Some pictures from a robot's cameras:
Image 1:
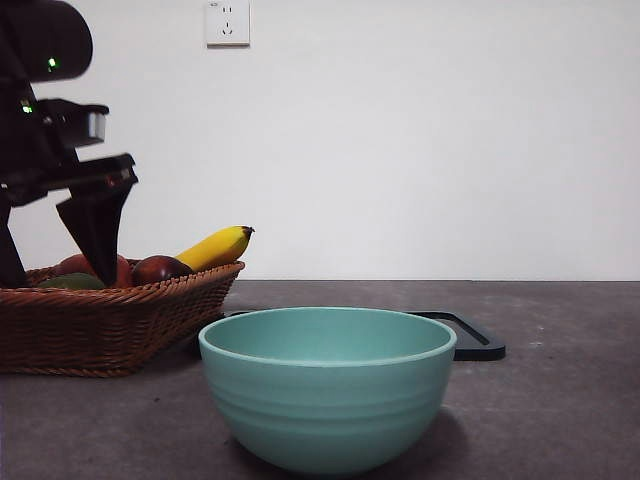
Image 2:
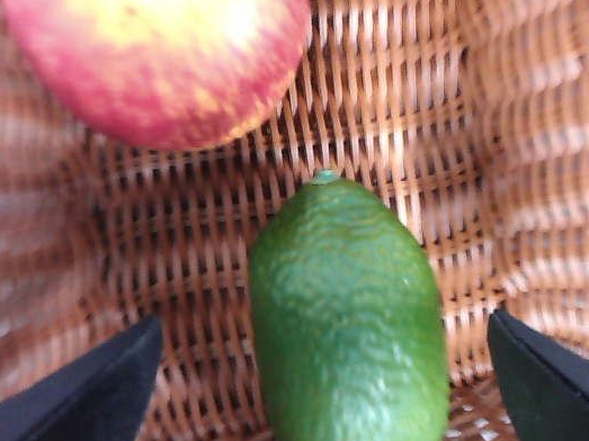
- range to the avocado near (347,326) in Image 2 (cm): 11.8
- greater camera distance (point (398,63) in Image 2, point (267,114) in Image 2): point (398,63) in Image 2
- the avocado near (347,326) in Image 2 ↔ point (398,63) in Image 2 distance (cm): 10.0
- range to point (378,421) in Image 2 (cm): 11.7
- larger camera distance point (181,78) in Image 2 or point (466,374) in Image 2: point (466,374) in Image 2
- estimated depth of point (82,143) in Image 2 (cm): 16.6
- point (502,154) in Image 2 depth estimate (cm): 16.8
